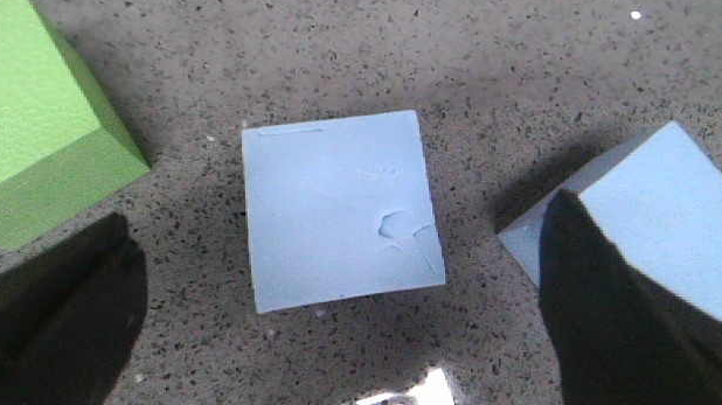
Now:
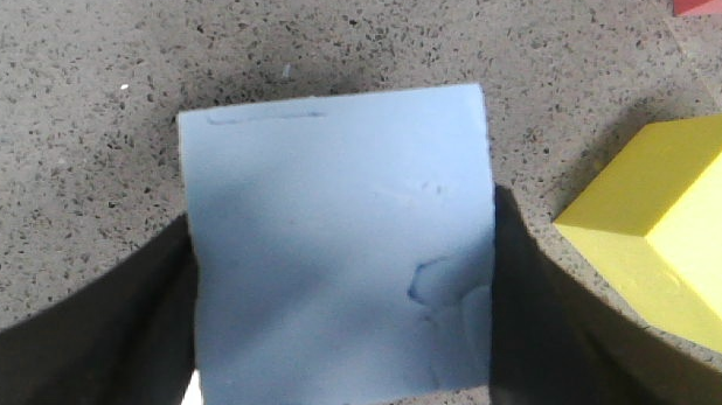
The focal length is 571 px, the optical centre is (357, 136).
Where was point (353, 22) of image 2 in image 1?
[641, 89]
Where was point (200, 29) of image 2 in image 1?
[514, 69]
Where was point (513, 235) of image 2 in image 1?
on the gripper
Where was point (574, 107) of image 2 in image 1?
out of view
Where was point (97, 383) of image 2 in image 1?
on the gripper
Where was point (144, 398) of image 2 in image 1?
on the gripper
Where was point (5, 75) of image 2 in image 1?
[360, 72]
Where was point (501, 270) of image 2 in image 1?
on the gripper
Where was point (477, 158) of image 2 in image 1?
moved
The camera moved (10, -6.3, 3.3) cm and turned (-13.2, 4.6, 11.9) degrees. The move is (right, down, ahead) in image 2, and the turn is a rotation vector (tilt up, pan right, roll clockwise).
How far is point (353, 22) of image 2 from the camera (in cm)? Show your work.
In image 1: (641, 89)
Lens distortion: small
Corrected for the turn = (641, 89) rotated by (13.2, -4.6, -11.9) degrees = (571, -99)
Shift in x = 571 − 353 = 218 px
Pixels from centre = 571 − 357 = 214 px
Depth = (focal length × move right − pixels from centre × move ahead) / shift = (571 × 10 − 214 × 3.3) / 218 = (5710 − 706.2) / 218 = 5003.8 / 218 = 23.0 cm
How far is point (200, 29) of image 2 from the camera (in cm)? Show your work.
In image 1: (514, 69)
Lens distortion: small
Corrected for the turn = (514, 69) rotated by (13.2, -4.6, -11.9) degrees = (442, -96)
Shift in x = 442 − 200 = 242 px
Pixels from centre = 442 − 357 = 85 px
Depth = (focal length × move right − pixels from centre × move ahead) / shift = (571 × 10 − 85 × 3.3) / 242 = (5710 − 280.5) / 242 = 5429.5 / 242 = 22.4 cm
